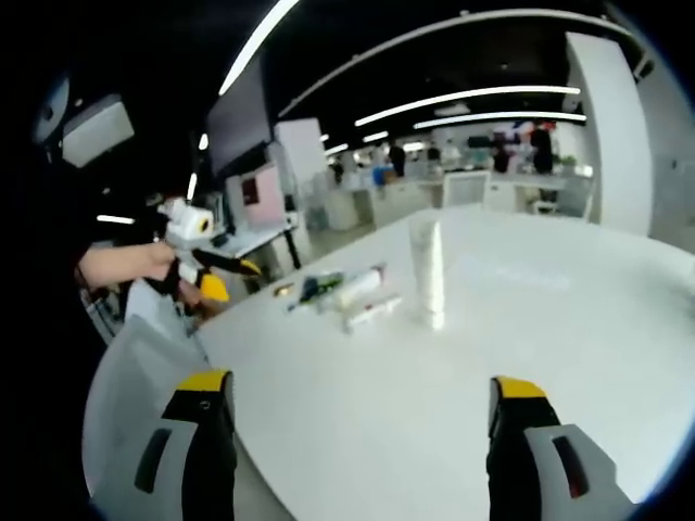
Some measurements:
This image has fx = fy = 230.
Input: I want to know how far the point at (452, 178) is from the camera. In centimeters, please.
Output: 158.6 cm.
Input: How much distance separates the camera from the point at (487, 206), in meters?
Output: 1.808 m.
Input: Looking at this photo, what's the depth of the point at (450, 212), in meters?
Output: 1.048 m.
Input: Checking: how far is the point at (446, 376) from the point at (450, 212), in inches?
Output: 37.1 in.
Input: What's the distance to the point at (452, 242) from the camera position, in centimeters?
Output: 69.9 cm.
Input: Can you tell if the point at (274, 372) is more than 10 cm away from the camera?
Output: Yes.
